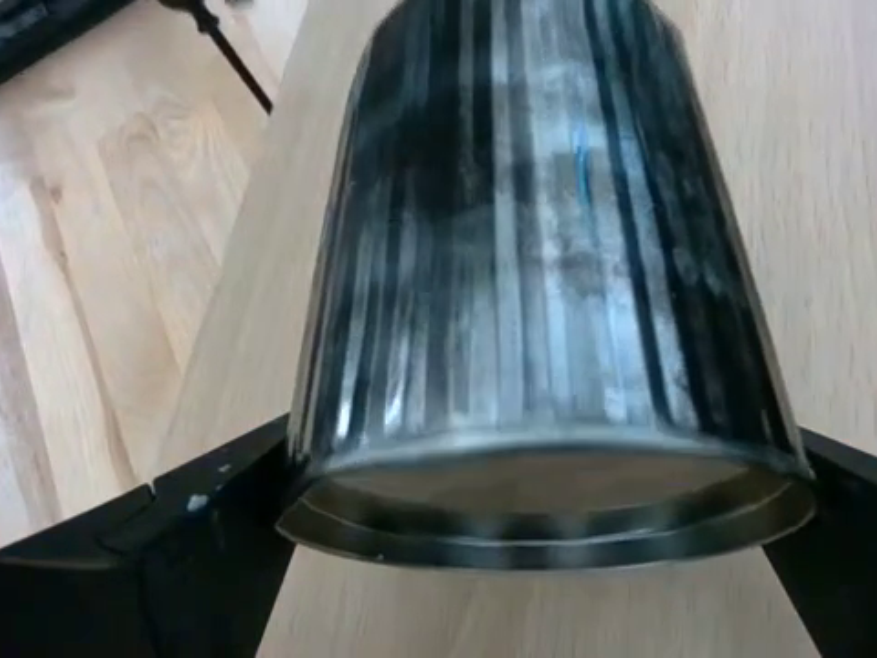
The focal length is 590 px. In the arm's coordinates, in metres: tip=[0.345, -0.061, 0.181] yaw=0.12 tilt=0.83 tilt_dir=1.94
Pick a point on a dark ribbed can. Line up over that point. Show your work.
Dark ribbed can: pixel (545, 428)
Spot straight below the gripper: (518, 434)
Error right in the image ≈ 0.011 m
Error up in the image ≈ -0.011 m
Image right, in the arm's axes = (cos(yaw), sin(yaw)) = (cos(0.12), sin(0.12)) = (0.993, 0.120)
Image up, in the arm's axes = (-sin(yaw), cos(yaw)) = (-0.120, 0.993)
Move = error right × image right + error up × image up = 0.011 × (0.993, 0.120) + (-0.011) × (-0.120, 0.993) = (0.012, -0.010) m
Goal = tip + move = (0.345, -0.061) + (0.012, -0.010) = (0.357, -0.071) m
Distance to move = √(0.012² + (-0.010)²) = 0.016 m
Lined up before moving (within 0.02 m)? 0.016 < 0.02, so yes
